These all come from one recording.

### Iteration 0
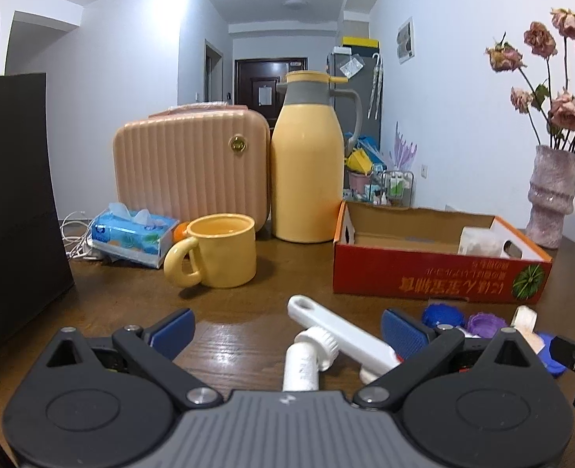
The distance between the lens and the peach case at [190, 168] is 19.9 inches.
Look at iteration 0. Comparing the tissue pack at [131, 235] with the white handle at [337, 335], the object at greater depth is the tissue pack.
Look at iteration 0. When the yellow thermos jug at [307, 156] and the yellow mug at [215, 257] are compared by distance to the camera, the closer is the yellow mug.

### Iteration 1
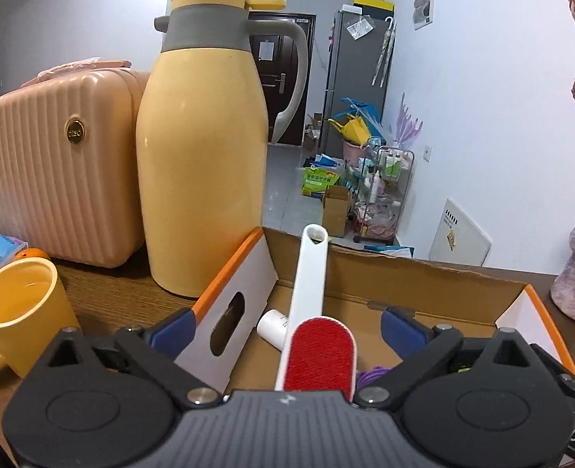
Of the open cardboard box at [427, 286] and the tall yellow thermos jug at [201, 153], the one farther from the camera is the open cardboard box.
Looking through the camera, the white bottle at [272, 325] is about 9.9 inches away.
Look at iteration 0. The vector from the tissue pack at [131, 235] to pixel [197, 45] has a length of 128.7 inches.
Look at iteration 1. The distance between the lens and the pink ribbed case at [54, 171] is 9.8 inches.
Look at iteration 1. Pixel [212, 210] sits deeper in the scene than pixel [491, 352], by 8.0 inches.
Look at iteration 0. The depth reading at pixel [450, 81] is 52.9 inches.
